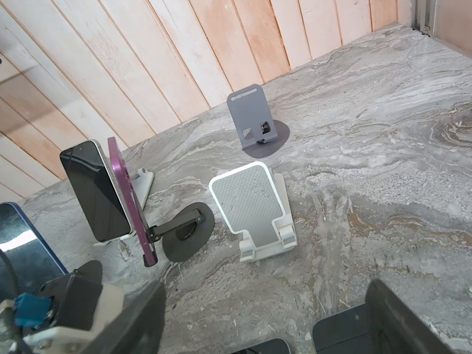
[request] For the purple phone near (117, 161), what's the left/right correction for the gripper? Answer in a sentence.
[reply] The arm's lateral step to align the jaws with the purple phone near (117, 161) is 14.1cm left.
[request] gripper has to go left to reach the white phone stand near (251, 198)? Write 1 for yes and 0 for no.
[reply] 1
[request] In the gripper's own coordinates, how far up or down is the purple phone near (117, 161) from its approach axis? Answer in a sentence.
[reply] For the arm to point straight at the purple phone near (117, 161), its up/down shift in the gripper frame is 2.8cm down.
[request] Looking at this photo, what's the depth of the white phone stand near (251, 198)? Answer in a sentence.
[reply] Seen from the camera, the white phone stand near (251, 198) lies at a depth of 26.0cm.
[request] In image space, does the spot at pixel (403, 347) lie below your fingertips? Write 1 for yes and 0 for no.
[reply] 1.
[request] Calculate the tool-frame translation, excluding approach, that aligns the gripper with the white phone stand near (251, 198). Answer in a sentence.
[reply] To center the white phone stand near (251, 198) on the tool axis, the gripper moves 1.2cm left and 6.9cm down.
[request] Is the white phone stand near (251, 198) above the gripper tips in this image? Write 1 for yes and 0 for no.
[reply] 1.
